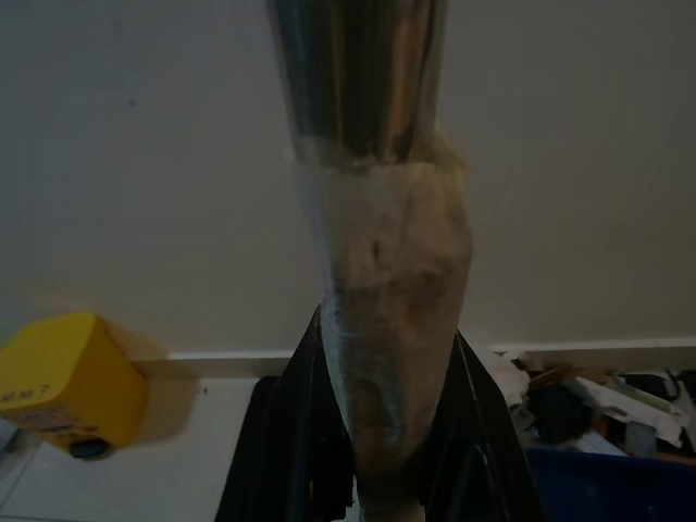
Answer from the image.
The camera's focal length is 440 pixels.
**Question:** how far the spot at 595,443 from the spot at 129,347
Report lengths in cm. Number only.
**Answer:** 107.8

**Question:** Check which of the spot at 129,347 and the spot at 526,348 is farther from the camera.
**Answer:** spot at 129,347

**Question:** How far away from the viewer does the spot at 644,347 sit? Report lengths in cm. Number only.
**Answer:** 88.0

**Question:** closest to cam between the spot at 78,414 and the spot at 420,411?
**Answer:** spot at 420,411

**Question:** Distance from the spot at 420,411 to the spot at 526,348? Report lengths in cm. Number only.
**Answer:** 95.7

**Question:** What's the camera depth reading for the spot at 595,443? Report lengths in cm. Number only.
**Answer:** 83.4

